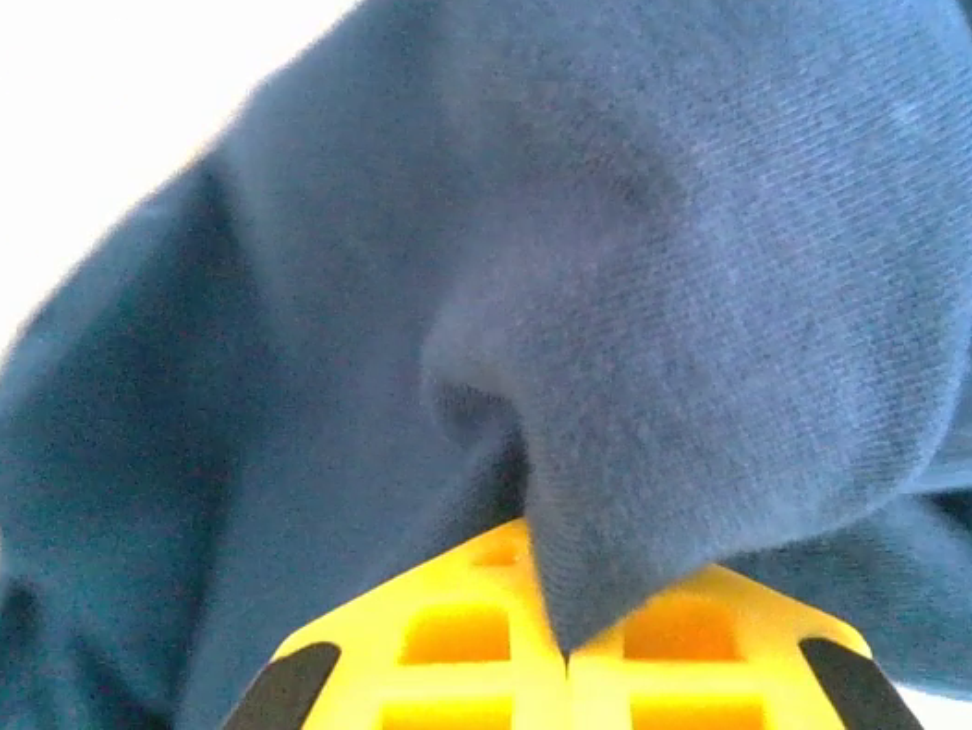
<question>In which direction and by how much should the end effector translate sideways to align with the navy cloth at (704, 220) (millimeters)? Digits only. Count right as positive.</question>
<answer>+12</answer>
